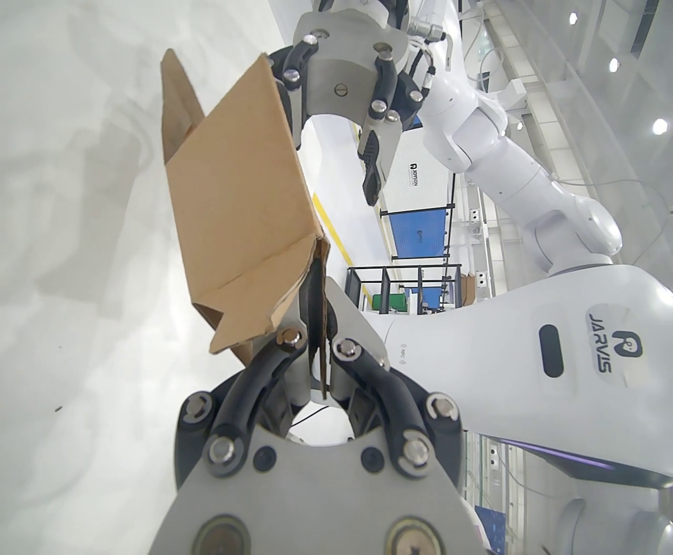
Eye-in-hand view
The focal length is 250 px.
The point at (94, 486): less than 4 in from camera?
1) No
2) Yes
1
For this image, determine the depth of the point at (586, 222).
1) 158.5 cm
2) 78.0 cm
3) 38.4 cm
3
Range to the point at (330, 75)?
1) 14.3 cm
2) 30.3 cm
1
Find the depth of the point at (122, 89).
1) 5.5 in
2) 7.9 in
2
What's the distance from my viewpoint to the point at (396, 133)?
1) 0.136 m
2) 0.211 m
1
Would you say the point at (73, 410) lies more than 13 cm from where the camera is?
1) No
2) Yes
2
